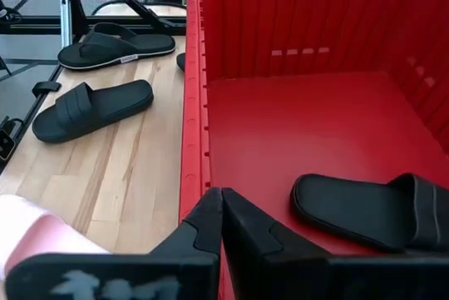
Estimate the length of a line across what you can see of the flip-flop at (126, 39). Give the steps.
Real size ≈ 26.2 cm
Endpoints: (60, 51), (163, 34)
Size in pixels = √((163 - 60)² + (51 - 34)²) = 104 px
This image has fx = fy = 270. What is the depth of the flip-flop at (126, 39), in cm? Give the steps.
Depth = focal length · real size / size in pixels = 270 · 26.2 / 104 = 68.0 cm
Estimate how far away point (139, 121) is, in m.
0.538
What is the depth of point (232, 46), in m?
0.536
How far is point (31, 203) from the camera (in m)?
0.391
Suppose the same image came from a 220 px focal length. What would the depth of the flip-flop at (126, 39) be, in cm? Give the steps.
Depth = focal length · real size / size in pixels = 220 · 26.2 / 104 = 55.4 cm
